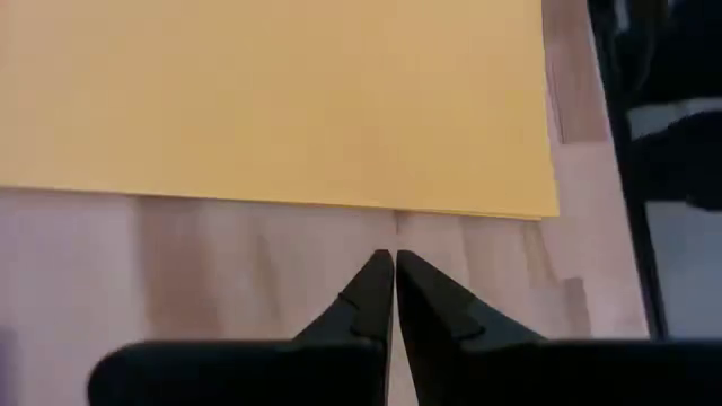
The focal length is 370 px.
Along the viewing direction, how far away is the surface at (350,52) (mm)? 206 millimetres
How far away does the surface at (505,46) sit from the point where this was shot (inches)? 9.6 inches
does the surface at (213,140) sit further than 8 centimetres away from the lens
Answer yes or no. yes
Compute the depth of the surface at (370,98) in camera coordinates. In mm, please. 206 millimetres
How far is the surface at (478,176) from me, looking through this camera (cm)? 22.6 centimetres
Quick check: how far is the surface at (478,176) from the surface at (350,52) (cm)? 10.6 centimetres
